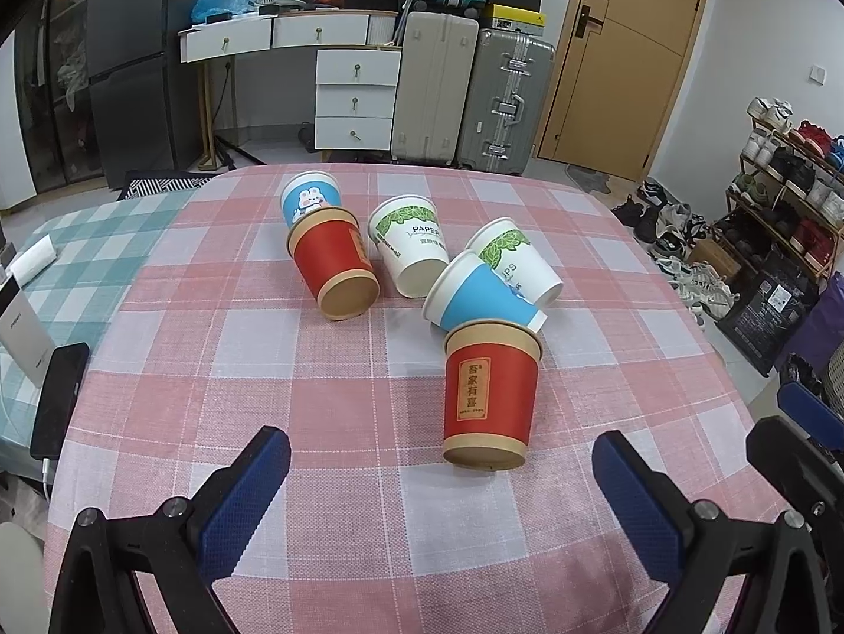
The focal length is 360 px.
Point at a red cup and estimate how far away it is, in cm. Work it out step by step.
Position in the image: (494, 358)
Endpoints: (491, 470), (494, 321)
Apparent size = sqrt((494 - 491)^2 + (470 - 321)^2) = 149 px
Real size ≈ 9.8 cm
Distance = focal length * real size / apparent size = 360 * 9.8 / 149 = 23.7 cm
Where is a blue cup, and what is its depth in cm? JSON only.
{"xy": [467, 292], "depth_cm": 27.4}
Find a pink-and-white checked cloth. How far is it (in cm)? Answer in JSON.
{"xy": [389, 561], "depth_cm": 18.6}
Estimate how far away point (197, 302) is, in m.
0.296
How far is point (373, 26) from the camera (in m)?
1.082
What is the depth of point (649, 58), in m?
1.567
